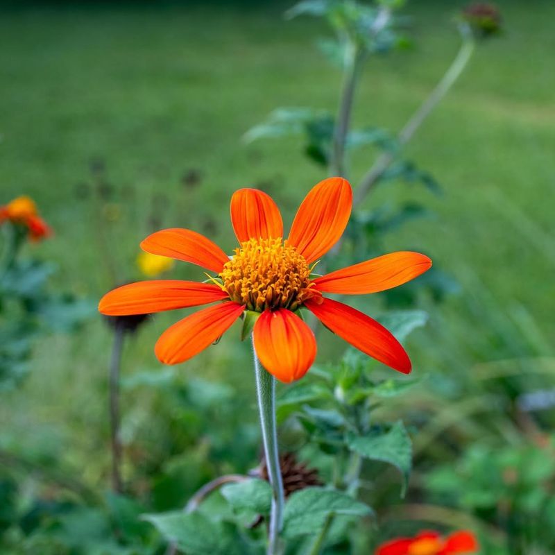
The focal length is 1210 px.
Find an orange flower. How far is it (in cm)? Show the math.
Position in the image: (270, 283)
Endpoints: (101, 300), (429, 266)
Span in pixels = sqrt((429 - 101)^2 + (300 - 266)^2) = 330 px
True span ≈ 7.3 cm
Distance = focal length * true span / span in pixels = 1210 * 7.3 / 330 = 26.8 cm
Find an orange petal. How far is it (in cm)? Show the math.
Position in the image: (158, 296)
Endpoints: (98, 304), (226, 293)
Span in pixels = sqrt((226 - 98)^2 + (304 - 293)^2) = 128 px
True span ≈ 2.7 cm
Distance = focal length * true span / span in pixels = 1210 * 2.7 / 128 = 25.5 cm
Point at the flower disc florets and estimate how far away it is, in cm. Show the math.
Position in the image: (267, 275)
Endpoints: (223, 269), (309, 281)
Span in pixels = sqrt((309 - 223)^2 + (281 - 269)^2) = 87 px
True span ≈ 1.9 cm
Distance = focal length * true span / span in pixels = 1210 * 1.9 / 87 = 26.4 cm
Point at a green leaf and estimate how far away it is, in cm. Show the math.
Position in the image: (318, 510)
Endpoints: (283, 517), (365, 504)
Span in pixels = sqrt((365 - 283)^2 + (517 - 504)^2) = 83 px
True span ≈ 1.9 cm
Distance = focal length * true span / span in pixels = 1210 * 1.9 / 83 = 27.7 cm
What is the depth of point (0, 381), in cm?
41.0
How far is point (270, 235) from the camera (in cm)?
29.0
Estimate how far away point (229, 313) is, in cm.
25.7
